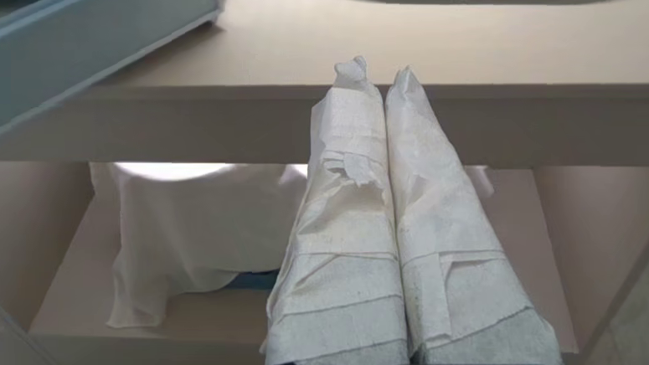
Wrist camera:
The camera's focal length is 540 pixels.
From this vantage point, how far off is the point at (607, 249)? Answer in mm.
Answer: 685 millimeters from the camera.
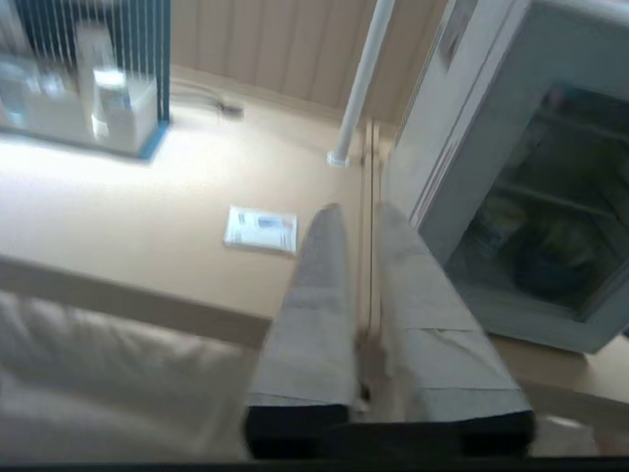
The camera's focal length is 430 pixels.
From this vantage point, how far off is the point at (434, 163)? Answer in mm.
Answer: 567 millimeters from the camera.
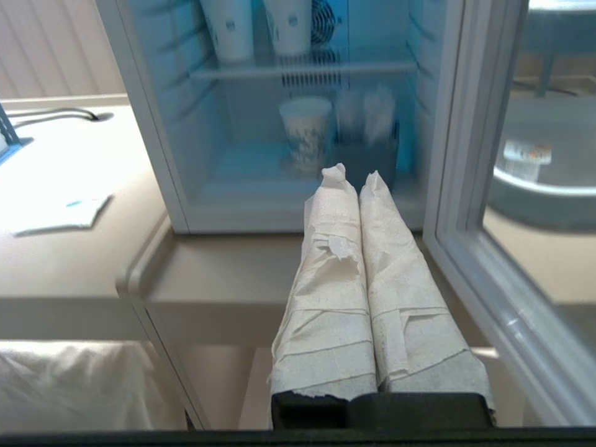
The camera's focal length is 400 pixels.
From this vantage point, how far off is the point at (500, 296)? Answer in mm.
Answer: 369 millimeters from the camera.
